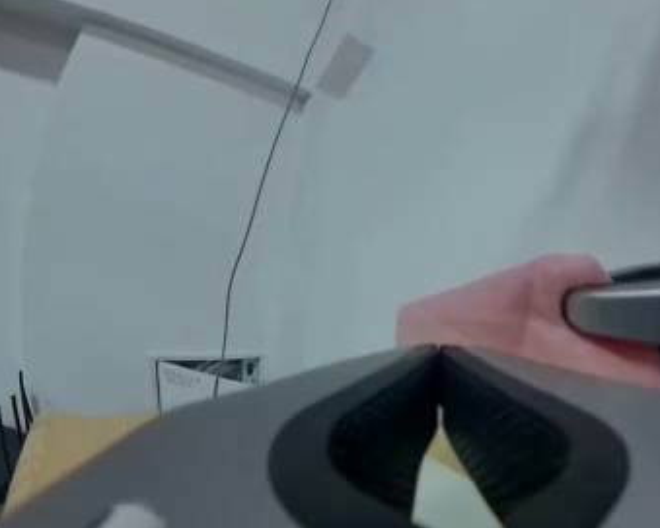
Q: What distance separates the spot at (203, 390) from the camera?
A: About 776 millimetres.
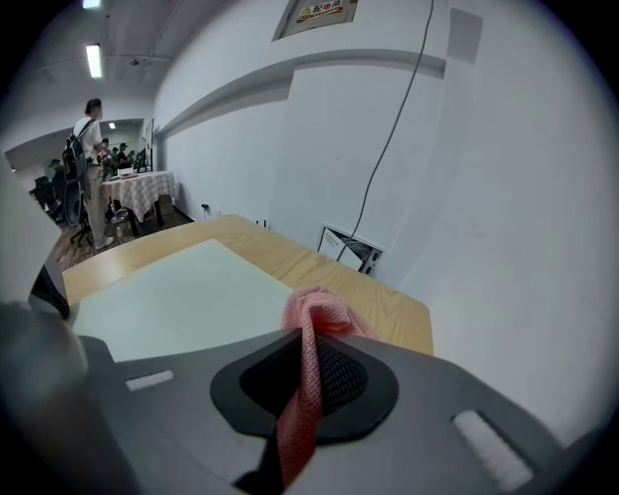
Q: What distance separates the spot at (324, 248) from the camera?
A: About 721 millimetres.
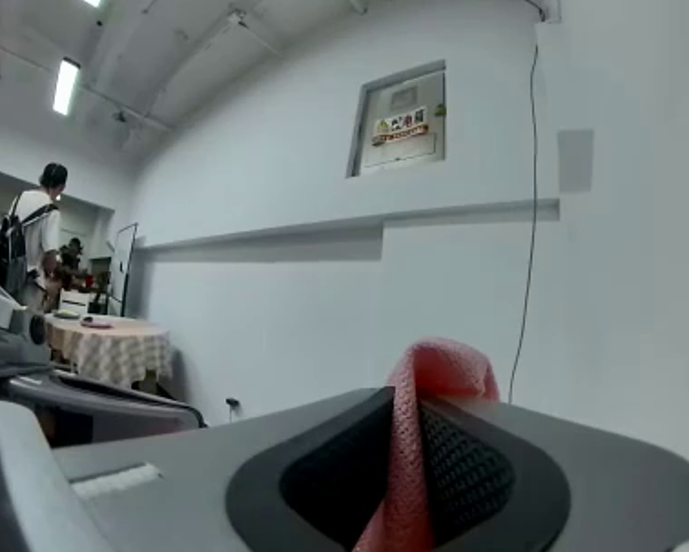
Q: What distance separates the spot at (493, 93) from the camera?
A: About 802 millimetres.
